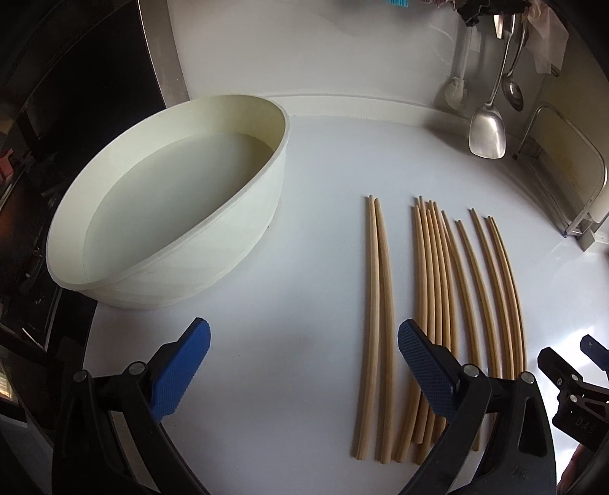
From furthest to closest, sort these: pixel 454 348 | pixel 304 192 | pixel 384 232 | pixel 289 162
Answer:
pixel 289 162 → pixel 304 192 → pixel 384 232 → pixel 454 348

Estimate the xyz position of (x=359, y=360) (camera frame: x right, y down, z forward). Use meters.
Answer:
(0.039, 0.075, 0.152)

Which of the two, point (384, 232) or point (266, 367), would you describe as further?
point (384, 232)

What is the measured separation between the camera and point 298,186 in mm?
250

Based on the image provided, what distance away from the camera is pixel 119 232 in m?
0.195

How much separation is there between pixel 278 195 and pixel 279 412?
0.565 feet

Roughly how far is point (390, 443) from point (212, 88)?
1.702 feet

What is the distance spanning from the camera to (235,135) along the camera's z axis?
0.910 ft

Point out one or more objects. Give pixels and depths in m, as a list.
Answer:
- table [305, 171]: 0.265 m
- basin [163, 201]: 0.214 m
- chopsticks [437, 305]: 0.167 m

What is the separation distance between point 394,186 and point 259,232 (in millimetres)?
166

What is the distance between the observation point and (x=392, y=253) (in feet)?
0.656

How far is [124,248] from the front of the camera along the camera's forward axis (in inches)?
7.16

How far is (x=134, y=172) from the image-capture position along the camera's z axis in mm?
256

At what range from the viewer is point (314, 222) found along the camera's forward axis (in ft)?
0.726

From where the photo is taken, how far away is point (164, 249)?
0.109 meters

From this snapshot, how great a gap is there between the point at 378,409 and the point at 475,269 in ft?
0.517

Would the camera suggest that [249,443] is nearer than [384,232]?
Yes

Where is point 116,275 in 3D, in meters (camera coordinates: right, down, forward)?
(-0.106, 0.012, 0.101)
